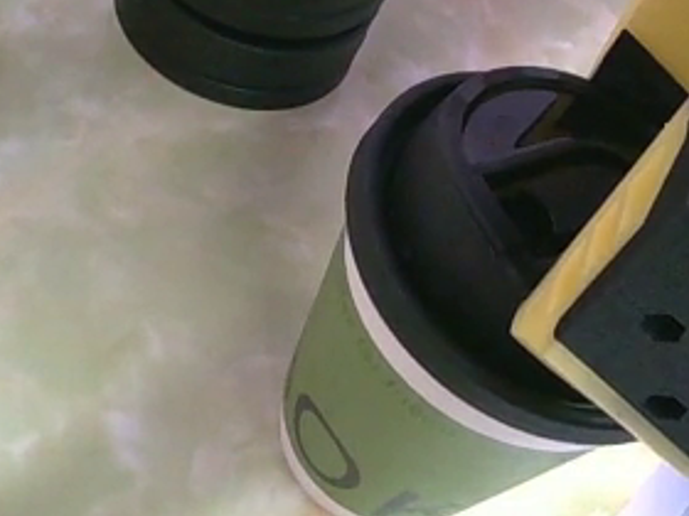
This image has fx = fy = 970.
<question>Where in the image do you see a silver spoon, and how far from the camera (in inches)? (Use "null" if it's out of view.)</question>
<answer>null</answer>
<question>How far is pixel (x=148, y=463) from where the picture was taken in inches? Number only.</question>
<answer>10.5</answer>
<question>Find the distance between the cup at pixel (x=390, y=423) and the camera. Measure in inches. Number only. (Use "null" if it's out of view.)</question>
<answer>8.3</answer>
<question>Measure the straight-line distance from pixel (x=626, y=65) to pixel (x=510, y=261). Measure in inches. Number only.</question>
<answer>2.5</answer>
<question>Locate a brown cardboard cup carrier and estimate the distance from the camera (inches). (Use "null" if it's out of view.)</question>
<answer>null</answer>
